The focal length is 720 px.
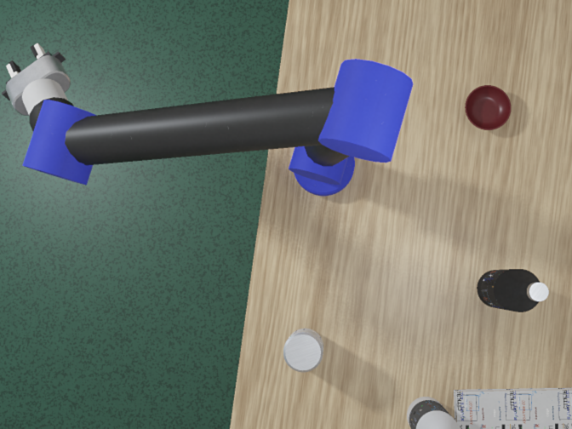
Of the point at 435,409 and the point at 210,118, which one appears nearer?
the point at 210,118

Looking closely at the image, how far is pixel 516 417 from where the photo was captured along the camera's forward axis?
137.6 cm

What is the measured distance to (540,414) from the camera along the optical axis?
4.505 ft

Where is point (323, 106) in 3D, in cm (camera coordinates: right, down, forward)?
(4.8, -13.5, 89.8)

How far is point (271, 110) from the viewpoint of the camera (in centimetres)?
92.8

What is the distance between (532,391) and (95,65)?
164.6 centimetres

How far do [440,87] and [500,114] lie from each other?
0.438ft

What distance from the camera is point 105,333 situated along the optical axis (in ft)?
7.324

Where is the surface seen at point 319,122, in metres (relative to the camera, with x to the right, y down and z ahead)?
(0.042, -0.116, 0.903)

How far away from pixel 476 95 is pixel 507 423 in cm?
65.4

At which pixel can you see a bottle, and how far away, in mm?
(511, 289), 1210 mm

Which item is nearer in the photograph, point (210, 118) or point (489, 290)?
point (210, 118)

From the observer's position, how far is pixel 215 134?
0.965 m

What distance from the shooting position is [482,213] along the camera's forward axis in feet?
4.727

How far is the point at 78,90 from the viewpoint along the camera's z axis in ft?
7.563

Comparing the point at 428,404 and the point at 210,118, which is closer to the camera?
the point at 210,118

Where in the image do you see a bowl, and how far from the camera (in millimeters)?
(488, 107), 1455 millimeters

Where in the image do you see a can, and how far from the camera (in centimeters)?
(303,350), 133.1 centimeters

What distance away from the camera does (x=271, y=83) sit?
2.268 m

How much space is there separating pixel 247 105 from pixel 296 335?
1.767 feet
